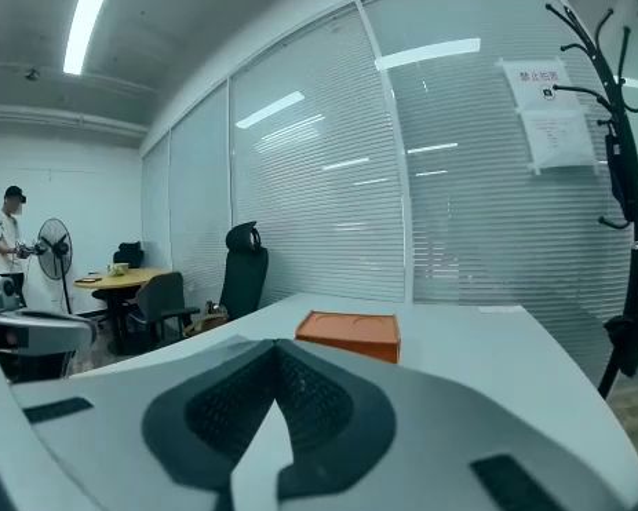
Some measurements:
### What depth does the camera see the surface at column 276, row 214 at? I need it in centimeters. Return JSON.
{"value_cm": 118.3}

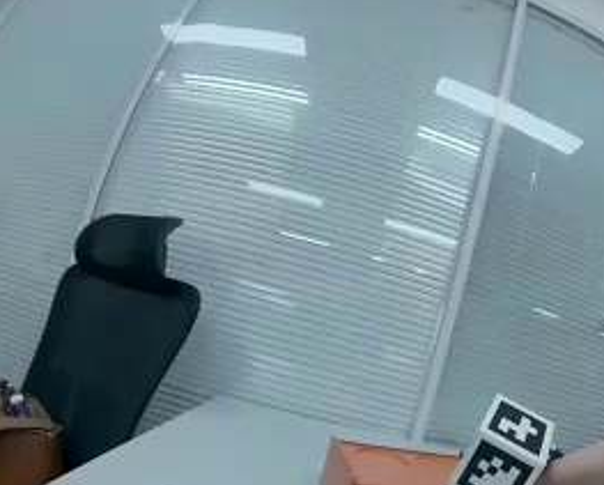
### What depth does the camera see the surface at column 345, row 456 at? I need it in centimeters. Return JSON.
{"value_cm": 39.0}

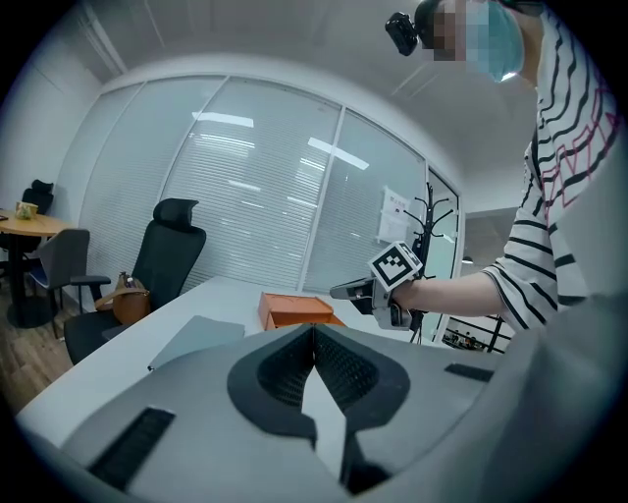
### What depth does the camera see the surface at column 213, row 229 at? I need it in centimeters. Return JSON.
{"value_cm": 83.7}

